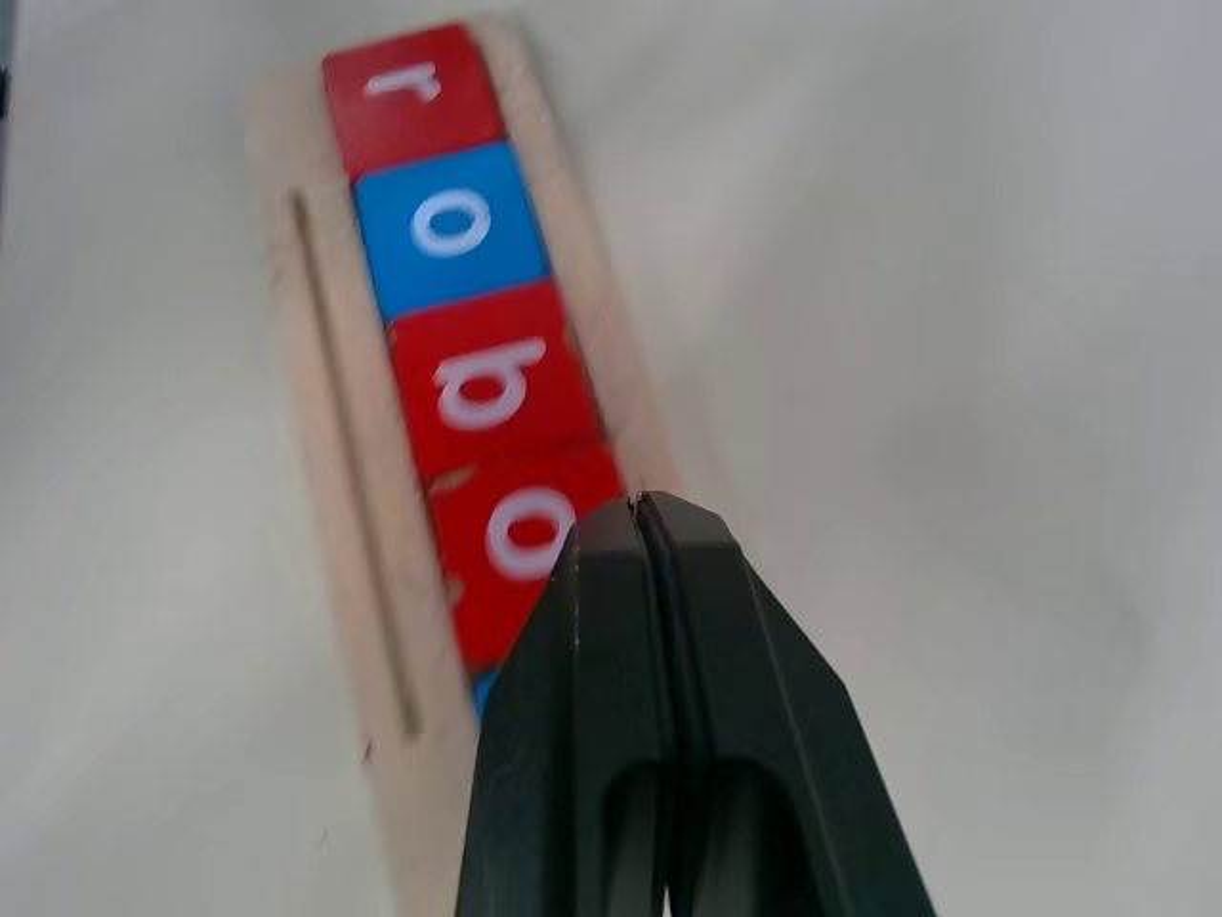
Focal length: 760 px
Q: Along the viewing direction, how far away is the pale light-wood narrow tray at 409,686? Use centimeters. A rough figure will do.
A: 11 centimeters, roughly.
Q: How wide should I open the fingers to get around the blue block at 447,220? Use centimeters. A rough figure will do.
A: It's about 3 centimeters across.
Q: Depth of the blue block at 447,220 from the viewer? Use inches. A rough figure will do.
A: It's about 6 inches away.
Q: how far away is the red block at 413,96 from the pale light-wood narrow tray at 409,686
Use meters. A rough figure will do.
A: ~0.12 meters
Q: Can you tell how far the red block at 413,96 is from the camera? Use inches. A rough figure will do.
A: Depth: 6 inches.
